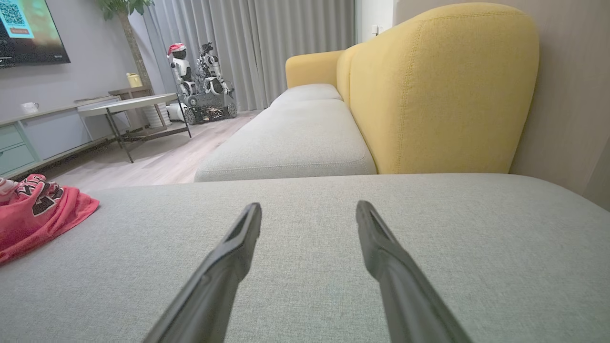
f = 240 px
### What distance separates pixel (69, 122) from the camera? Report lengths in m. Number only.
1.965

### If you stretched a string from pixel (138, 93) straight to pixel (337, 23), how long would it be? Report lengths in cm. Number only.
269.5

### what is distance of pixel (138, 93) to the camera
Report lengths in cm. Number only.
266.0

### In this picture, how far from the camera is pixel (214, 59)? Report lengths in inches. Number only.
122.5

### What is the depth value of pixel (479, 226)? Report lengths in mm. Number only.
302

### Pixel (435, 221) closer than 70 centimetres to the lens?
yes

